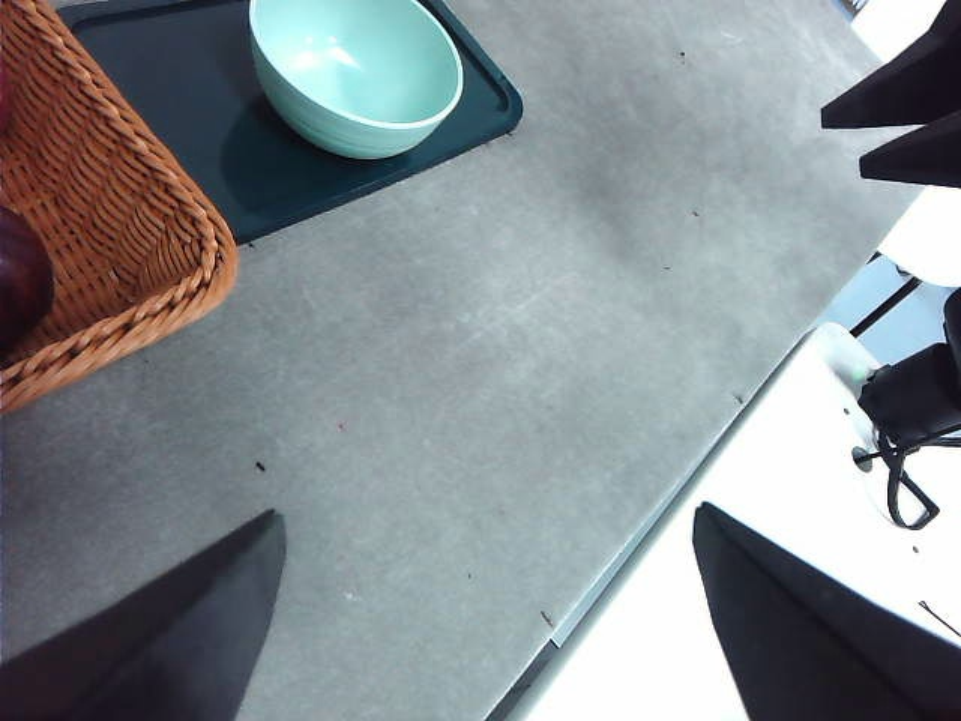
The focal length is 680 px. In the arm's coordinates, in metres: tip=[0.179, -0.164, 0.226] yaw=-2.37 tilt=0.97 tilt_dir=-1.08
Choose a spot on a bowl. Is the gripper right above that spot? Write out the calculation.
Bowl: pixel (356, 72)
Where the gripper would land: (313, 679)
Offset right in the image ≈ -0.025 m (measured in the arm's xy plane; from this camera angle, the point appears right of the landing spot)
Offset up in the image ≈ 0.349 m
Image right, in the arm's axes = (cos(yaw), sin(yaw)) = (cos(-2.37), sin(-2.37)) = (-0.717, -0.697)
Image up, in the arm's axes = (-sin(yaw), cos(yaw)) = (0.697, -0.717)
Move = offset right × image right + offset up × image up = -0.025 × (-0.717, -0.697) + 0.349 × (0.697, -0.717) = (0.261, -0.233) m
Goal = tip + move = (0.179, -0.164) + (0.261, -0.233) = (0.440, -0.397) m
Distance to move = √(0.261² + (-0.233)²) = 0.350 m
Lined up (within 0.02 m)? 0.350 ≥ 0.02, so no
